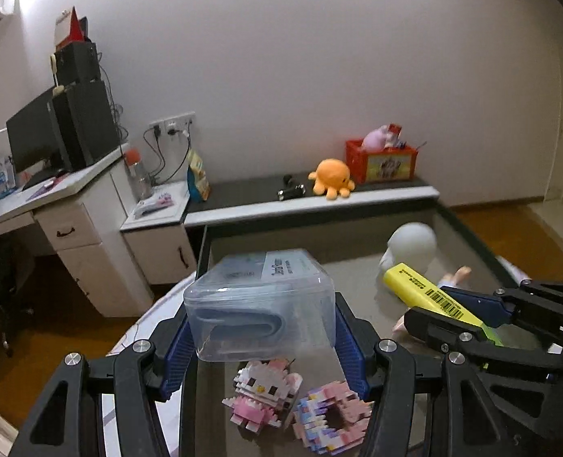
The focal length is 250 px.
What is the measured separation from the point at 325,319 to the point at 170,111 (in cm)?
124.1

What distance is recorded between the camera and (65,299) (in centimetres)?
111.6

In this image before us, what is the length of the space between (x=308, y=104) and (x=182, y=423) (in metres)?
1.25

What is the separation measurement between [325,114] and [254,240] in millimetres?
1088

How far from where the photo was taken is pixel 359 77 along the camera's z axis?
1051 millimetres

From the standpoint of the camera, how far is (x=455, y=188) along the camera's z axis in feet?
4.85

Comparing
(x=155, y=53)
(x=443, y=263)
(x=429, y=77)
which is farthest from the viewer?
(x=429, y=77)

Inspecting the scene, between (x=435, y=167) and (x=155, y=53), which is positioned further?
(x=435, y=167)

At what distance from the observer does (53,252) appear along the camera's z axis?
1.40 m

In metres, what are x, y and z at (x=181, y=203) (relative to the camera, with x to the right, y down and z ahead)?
(-0.437, -0.113, 1.033)

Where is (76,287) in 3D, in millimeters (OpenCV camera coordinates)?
(-1350, 393, 1206)

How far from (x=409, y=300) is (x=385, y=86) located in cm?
132.3

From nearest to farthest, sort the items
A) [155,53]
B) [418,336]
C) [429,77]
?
1. [418,336]
2. [155,53]
3. [429,77]

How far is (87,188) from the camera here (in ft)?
2.36

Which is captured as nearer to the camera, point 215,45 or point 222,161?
point 215,45

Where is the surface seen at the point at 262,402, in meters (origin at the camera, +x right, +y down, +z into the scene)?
(-0.010, 0.114, 0.135)

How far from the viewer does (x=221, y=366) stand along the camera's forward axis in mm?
175

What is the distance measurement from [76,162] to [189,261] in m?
0.69

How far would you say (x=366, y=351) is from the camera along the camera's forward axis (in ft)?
0.24

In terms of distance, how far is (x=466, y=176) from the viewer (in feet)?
4.71

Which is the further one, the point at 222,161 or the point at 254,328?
the point at 222,161

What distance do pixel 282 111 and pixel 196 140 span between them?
1.457 feet

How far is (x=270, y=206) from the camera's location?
1008 millimetres
